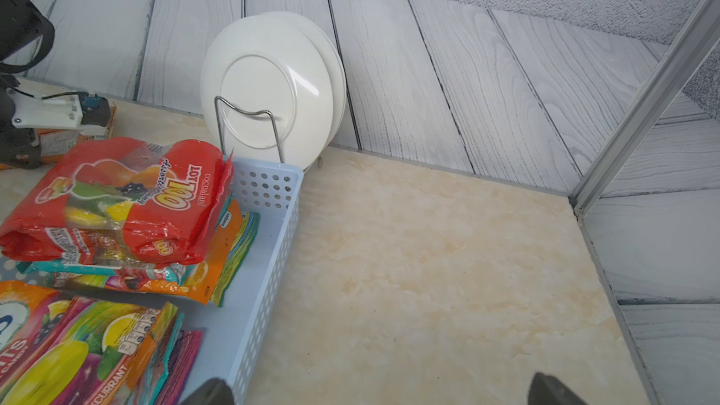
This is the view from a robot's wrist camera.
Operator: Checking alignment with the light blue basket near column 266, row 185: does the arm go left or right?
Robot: Left.
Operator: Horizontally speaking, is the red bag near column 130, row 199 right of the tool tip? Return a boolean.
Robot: False
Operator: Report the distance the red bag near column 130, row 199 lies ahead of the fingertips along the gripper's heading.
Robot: 19 cm.
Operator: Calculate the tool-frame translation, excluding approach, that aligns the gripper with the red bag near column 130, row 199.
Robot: Left 23 cm, down 3 cm.
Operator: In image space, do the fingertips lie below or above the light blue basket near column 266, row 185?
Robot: Below.
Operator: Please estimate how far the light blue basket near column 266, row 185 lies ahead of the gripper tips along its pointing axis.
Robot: 30 cm.
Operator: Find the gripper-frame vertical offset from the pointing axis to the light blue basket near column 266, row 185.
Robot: Down 7 cm.
